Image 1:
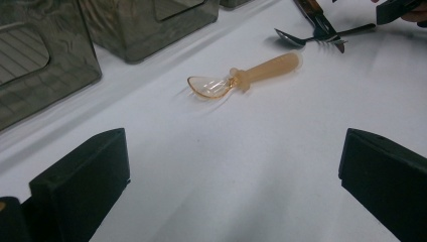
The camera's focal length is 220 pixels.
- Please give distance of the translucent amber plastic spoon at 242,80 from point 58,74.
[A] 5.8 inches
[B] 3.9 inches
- [A] 5.8 inches
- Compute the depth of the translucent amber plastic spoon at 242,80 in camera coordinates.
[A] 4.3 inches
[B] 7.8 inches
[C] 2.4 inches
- [B] 7.8 inches
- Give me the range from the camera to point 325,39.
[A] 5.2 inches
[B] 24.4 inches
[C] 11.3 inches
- [C] 11.3 inches
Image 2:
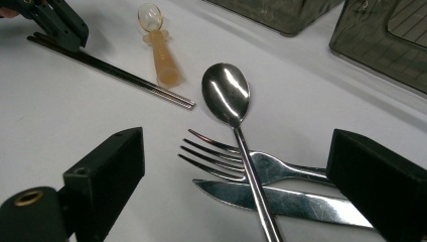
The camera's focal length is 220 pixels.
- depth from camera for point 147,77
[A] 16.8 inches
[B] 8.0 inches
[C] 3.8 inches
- [B] 8.0 inches
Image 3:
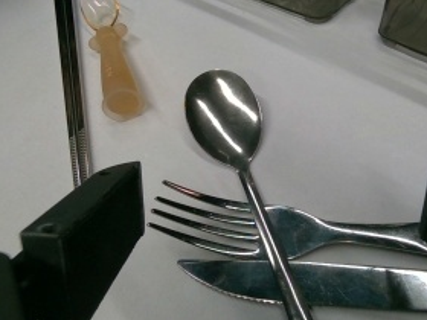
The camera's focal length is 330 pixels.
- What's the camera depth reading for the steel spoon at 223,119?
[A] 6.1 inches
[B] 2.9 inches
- [A] 6.1 inches
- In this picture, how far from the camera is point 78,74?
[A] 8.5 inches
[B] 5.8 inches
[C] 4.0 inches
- [A] 8.5 inches
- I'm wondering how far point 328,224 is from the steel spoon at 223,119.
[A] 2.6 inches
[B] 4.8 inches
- [A] 2.6 inches
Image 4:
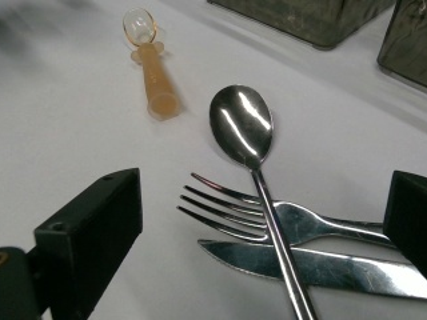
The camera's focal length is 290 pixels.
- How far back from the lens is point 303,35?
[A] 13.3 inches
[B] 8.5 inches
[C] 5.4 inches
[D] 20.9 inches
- [B] 8.5 inches
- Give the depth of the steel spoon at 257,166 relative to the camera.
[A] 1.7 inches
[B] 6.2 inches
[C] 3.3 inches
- [B] 6.2 inches
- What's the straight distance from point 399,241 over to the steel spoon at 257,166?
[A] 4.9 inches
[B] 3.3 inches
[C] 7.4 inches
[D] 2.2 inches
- [B] 3.3 inches
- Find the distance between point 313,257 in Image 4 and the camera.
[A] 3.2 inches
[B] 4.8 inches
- [B] 4.8 inches
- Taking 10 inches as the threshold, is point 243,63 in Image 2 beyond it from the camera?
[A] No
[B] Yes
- [A] No
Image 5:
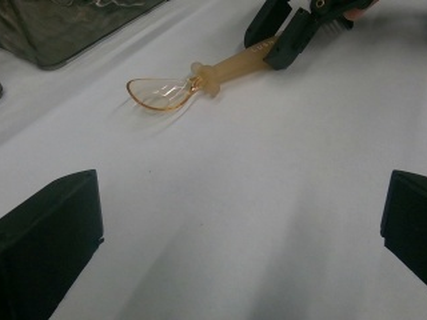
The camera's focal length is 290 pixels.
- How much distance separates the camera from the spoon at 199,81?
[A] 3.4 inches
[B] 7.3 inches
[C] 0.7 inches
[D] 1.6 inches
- [B] 7.3 inches
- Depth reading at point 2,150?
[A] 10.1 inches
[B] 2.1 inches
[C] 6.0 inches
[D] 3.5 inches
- [C] 6.0 inches
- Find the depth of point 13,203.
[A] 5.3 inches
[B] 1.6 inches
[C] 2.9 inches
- [A] 5.3 inches
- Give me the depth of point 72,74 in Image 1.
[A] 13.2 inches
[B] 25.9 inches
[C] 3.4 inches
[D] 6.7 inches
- [D] 6.7 inches
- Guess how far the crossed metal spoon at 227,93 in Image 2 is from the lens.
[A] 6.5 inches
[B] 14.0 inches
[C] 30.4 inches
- [A] 6.5 inches
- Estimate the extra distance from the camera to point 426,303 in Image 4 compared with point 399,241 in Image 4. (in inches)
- 1.0 inches.
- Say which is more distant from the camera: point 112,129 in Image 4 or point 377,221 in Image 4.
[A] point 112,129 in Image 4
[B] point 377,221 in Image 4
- [A] point 112,129 in Image 4
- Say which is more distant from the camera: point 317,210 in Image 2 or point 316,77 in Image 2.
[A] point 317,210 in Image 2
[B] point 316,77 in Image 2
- [B] point 316,77 in Image 2
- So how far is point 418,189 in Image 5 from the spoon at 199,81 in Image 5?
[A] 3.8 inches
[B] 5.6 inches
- [B] 5.6 inches
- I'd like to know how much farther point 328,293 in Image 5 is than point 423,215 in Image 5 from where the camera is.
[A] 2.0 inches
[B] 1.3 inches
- [A] 2.0 inches
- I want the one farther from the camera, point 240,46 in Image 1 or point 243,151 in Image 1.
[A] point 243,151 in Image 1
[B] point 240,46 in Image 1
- [B] point 240,46 in Image 1
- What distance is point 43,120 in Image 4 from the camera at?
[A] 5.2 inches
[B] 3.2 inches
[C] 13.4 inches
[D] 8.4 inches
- [D] 8.4 inches
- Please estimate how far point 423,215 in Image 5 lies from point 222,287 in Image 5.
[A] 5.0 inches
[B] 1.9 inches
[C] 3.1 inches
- [C] 3.1 inches
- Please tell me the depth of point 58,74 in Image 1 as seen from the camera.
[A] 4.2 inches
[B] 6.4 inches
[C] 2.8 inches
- [B] 6.4 inches
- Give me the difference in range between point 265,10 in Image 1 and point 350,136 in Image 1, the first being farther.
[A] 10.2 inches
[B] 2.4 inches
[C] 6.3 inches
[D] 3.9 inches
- [A] 10.2 inches
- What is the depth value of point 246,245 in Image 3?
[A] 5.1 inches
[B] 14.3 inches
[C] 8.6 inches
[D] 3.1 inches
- [A] 5.1 inches
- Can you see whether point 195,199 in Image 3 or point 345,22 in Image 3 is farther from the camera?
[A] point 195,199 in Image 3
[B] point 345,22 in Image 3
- [B] point 345,22 in Image 3
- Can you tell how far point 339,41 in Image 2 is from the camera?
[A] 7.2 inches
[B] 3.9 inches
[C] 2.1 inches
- [A] 7.2 inches
